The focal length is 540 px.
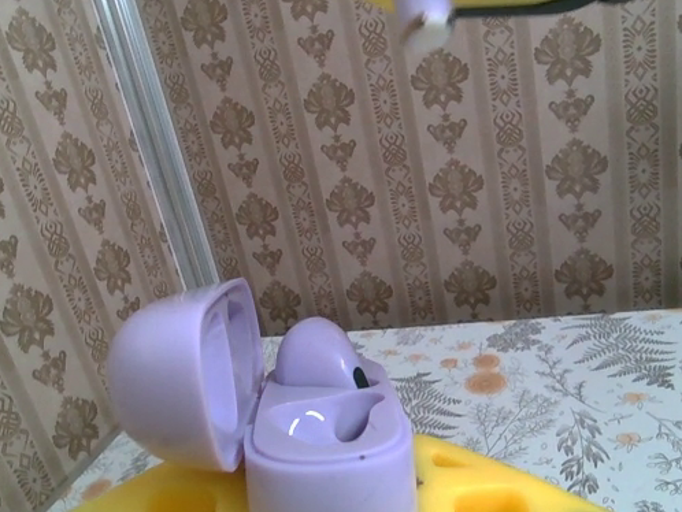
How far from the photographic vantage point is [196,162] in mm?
763

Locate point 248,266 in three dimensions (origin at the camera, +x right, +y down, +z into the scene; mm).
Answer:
(-140, 16, 802)

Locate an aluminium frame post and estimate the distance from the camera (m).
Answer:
(149, 129), 0.736 m

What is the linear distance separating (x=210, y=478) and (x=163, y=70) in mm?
750

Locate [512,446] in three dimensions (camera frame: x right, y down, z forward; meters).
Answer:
(0.143, 0.159, 0.445)

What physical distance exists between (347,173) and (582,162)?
28.6 cm

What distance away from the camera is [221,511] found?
0.063 metres

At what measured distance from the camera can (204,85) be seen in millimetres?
719

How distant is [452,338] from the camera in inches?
25.08

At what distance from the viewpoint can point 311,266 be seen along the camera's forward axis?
774 millimetres

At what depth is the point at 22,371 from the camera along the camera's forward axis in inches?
20.63

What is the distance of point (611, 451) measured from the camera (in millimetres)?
418

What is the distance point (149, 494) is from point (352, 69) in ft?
2.135

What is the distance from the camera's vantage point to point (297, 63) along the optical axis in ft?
2.220

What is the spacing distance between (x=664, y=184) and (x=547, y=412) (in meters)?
0.321

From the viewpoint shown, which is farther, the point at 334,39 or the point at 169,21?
the point at 169,21

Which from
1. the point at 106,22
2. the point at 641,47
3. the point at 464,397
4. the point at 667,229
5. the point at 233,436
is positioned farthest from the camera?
the point at 106,22
